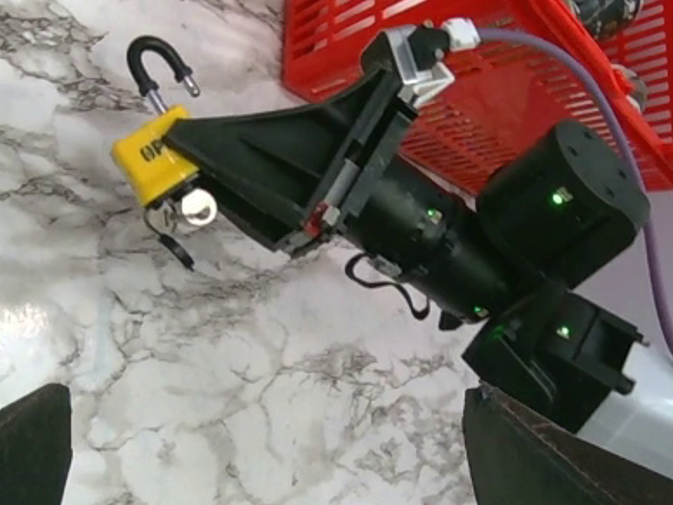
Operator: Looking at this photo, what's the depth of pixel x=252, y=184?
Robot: 33.9 cm
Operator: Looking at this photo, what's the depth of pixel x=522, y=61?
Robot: 50.8 cm
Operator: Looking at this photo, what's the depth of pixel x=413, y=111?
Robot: 36.9 cm
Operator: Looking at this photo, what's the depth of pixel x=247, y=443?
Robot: 49.8 cm
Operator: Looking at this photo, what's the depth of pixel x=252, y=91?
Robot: 56.4 cm
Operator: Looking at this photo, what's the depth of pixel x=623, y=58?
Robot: 82.4 cm
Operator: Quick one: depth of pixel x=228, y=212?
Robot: 38.3 cm
